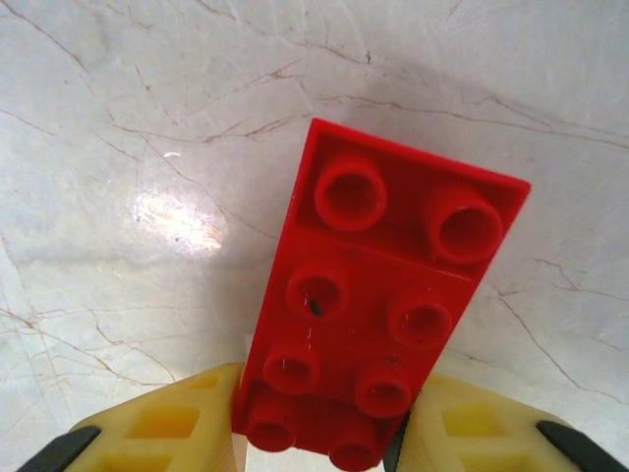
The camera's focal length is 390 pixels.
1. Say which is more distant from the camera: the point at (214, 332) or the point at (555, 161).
From the camera's viewpoint, the farther of the point at (214, 332) and the point at (555, 161) is the point at (214, 332).
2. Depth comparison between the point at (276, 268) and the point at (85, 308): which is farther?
Between the point at (276, 268) and the point at (85, 308), the one lying at greater depth is the point at (85, 308).
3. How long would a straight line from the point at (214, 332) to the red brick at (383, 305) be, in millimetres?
The distance of the point at (214, 332) from the red brick at (383, 305) is about 48 millimetres.
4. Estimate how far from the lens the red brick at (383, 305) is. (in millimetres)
The red brick at (383, 305) lies at roughly 62 millimetres from the camera.
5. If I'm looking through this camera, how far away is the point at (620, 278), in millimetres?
Looking through the camera, the point at (620, 278) is about 77 millimetres away.
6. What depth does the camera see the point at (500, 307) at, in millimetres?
The point at (500, 307) lies at roughly 82 millimetres from the camera.
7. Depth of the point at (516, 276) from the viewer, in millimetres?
The distance from the camera to the point at (516, 276) comes out to 79 millimetres.
